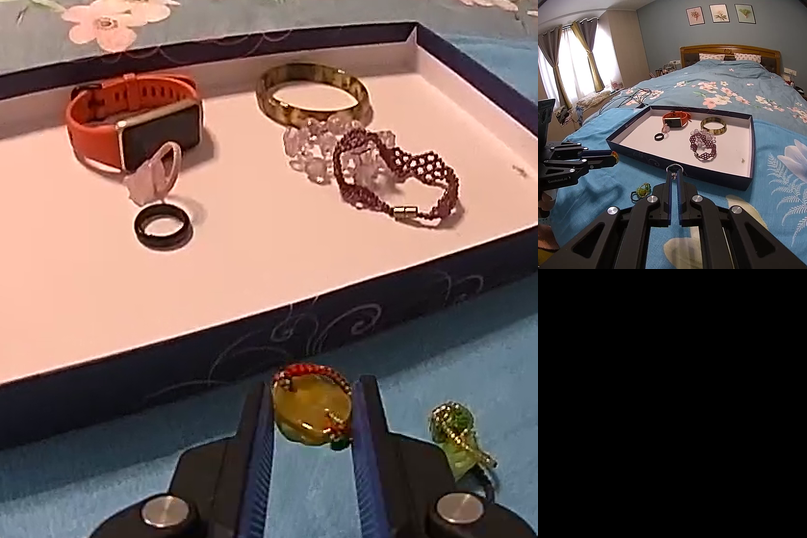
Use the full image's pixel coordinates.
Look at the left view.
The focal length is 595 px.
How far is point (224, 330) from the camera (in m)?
0.164
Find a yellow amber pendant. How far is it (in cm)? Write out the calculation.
Position in the image: (308, 409)
Opposite edges: (309, 445), (312, 364)
Span in pixels = √((312 - 309)² + (445 - 364)²) = 81 px
Physical span ≈ 1.8 cm
Distance from the camera = focal length × physical span / span in pixels = 595 × 1.8 / 81 = 13.2 cm
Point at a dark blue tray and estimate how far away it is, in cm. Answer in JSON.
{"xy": [206, 351], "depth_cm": 16.6}
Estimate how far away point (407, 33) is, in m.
0.359
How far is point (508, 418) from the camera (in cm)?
18.7
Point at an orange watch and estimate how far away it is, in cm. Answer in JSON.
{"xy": [128, 122], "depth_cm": 24.2}
